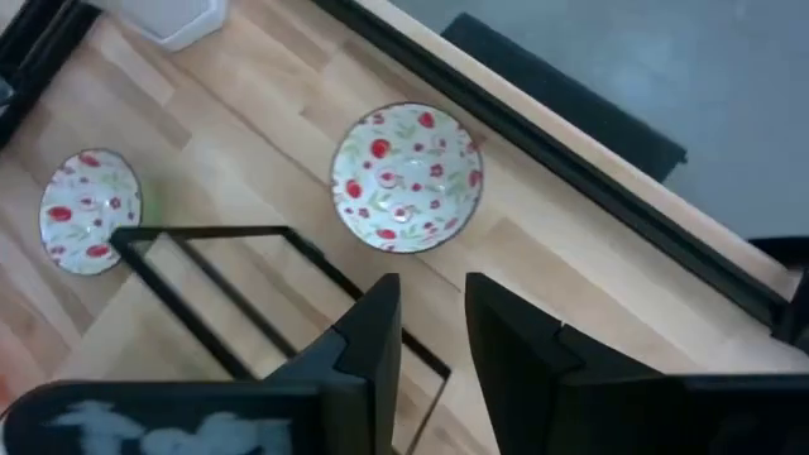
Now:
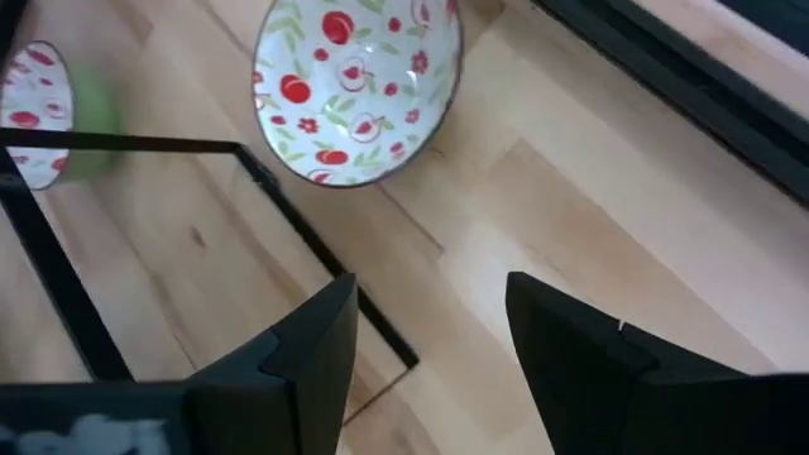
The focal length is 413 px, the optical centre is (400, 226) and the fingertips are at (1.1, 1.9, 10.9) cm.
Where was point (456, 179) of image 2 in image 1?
[461, 242]
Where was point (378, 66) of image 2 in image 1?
[406, 172]
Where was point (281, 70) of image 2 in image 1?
[345, 176]
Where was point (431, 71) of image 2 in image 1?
[446, 176]
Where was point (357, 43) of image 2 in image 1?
[391, 158]
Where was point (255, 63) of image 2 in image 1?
[330, 173]
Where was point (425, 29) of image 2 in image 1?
[441, 151]
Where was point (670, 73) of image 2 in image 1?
[587, 182]
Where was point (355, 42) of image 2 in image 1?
[390, 157]
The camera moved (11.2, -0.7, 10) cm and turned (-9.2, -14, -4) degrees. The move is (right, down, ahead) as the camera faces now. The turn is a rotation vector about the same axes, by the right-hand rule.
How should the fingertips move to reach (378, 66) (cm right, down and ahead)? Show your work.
Match in image 1: (406, 172)
Lens distortion: small
With the camera's turn undone = (406, 172) rotated by (9.2, 14, 4) degrees = (518, 103)
Shift in x = 518 - 378 = 140 px
Pixels from centre = 518 - 400 = 118 px
Depth = (focal length * move right - pixels from centre * move ahead) / shift = (413 * 11.2 - 118 * 10) / 140 = (4625.6 - 1180) / 140 = 3445.6 / 140 = 24.6 cm
Right of the camera = (x - centre x) * depth / focal length = (378 - 400) * 24.6 / 413 = -1.3 cm
Down from the camera = (y - centre y) * depth / focal length = (66 - 226) * 24.6 / 413 = -9.5 cm
Offset = (right, down, depth) - fingertips = (-1.3, -9.5, 24.6) - (1.1, 1.9, 10.9) = (-2.4, -11.4, 13.7) cm
If I closed now, would that point be between the fingertips? no
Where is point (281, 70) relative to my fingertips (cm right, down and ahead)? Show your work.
Match in image 1: (345, 176)
Lens distortion: small
With the camera's turn undone = (345, 176) rotated by (9.2, 14, 4) degrees = (453, 106)
Shift in x = 453 - 281 = 172 px
Pixels from centre = 453 - 400 = 53 px
Depth = (focal length * move right - pixels from centre * move ahead) / shift = (413 * 11.2 - 53 * 10) / 172 = (4625.6 - 530) / 172 = 4095.6 / 172 = 23.8 cm
Right of the camera = (x - centre x) * depth / focal length = (281 - 400) * 23.8 / 413 = -6.9 cm
Down from the camera = (y - centre y) * depth / focal length = (70 - 226) * 23.8 / 413 = -9.0 cm
Offset = (right, down, depth) - fingertips = (-6.9, -9.0, 23.8) - (1.1, 1.9, 10.9) = (-8.0, -10.9, 12.9) cm
If I closed now, would that point be between the fingertips? no
